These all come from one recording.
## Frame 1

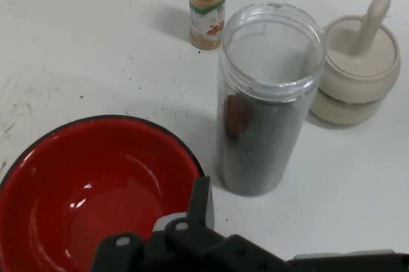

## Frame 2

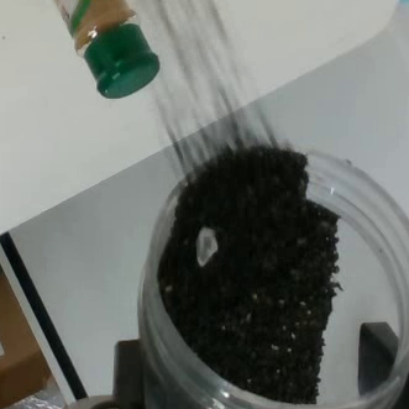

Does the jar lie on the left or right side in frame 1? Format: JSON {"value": "right"}
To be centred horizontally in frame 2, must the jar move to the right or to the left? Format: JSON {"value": "right"}
